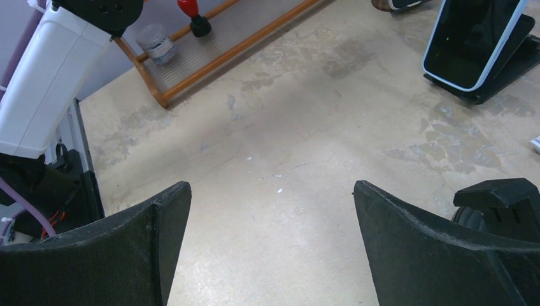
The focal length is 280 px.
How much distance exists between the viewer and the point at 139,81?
0.582 metres

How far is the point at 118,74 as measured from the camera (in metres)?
0.633

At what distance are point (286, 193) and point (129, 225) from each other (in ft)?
0.891

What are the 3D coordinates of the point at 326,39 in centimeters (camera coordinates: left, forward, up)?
(-9.1, 48.6, 20.7)

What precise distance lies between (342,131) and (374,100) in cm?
6.7

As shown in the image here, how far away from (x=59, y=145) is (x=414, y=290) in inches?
23.08

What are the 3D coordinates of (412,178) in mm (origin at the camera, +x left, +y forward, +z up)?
(-158, 317, -24)

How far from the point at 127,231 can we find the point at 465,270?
0.304 feet

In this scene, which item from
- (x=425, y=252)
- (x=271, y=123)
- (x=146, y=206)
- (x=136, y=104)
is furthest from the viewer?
(x=136, y=104)

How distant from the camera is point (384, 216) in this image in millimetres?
109

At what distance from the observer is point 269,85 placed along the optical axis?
465 millimetres

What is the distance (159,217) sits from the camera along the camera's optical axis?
0.356ft

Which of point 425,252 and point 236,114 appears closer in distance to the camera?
point 425,252

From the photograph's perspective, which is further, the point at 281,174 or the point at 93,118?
the point at 93,118

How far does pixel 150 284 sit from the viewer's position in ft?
0.332

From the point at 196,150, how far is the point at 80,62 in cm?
18.6

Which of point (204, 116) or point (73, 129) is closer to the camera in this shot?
point (204, 116)

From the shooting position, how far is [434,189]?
0.996 ft

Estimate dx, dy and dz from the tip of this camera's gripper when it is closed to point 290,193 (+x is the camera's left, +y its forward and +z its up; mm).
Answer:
(-21, 199, -30)

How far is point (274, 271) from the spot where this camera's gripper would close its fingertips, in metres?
0.189

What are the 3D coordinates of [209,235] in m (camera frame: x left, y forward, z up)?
(0.082, 0.348, -0.098)

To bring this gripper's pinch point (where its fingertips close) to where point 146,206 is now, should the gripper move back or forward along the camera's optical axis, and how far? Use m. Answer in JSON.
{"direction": "back", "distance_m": 0.048}

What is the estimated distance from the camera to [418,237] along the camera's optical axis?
0.084 meters

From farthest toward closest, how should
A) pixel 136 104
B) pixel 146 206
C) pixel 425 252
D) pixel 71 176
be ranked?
pixel 136 104 > pixel 71 176 > pixel 146 206 > pixel 425 252

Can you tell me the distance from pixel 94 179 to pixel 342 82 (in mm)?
438

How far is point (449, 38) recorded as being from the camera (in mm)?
319

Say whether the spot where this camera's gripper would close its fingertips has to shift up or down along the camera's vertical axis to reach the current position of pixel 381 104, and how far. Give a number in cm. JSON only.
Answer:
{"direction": "up", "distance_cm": 8.8}
